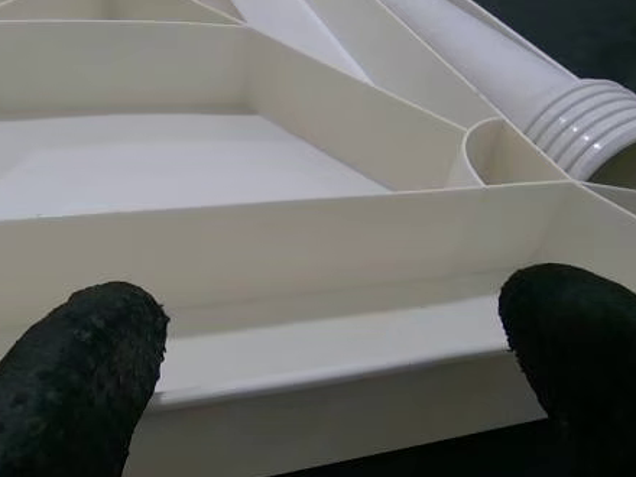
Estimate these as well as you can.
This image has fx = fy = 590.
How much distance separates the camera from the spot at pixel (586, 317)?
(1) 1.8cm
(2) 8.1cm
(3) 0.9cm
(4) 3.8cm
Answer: 2
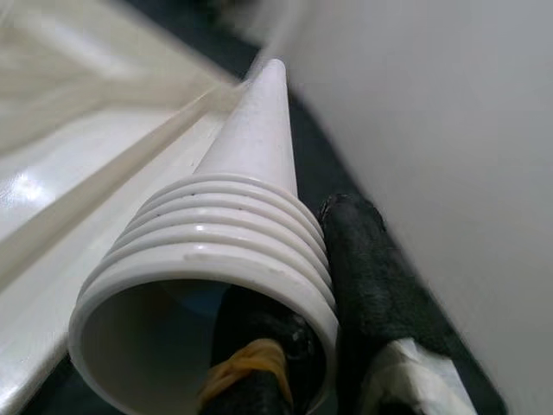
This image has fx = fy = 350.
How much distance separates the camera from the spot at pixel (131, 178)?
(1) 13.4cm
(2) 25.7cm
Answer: 2
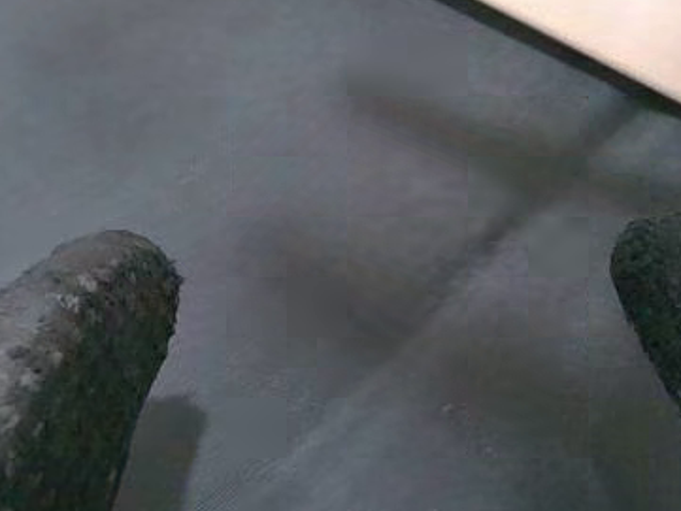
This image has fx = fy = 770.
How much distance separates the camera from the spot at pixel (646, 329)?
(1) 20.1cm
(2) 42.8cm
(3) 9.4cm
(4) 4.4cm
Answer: 3
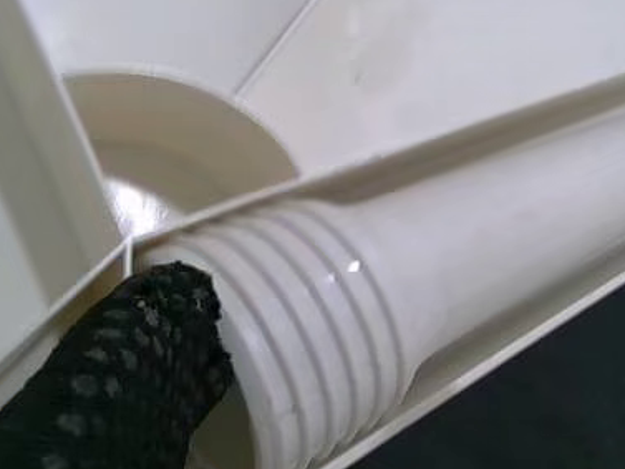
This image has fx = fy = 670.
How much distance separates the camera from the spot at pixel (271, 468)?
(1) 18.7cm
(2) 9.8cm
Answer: 2
